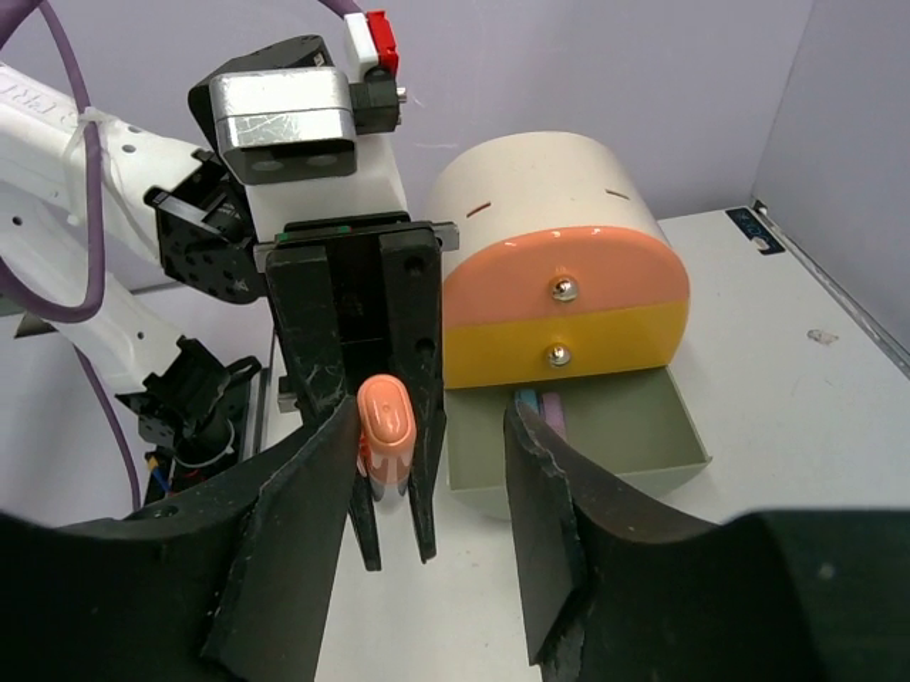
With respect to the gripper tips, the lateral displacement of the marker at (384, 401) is 1.3 centimeters left.
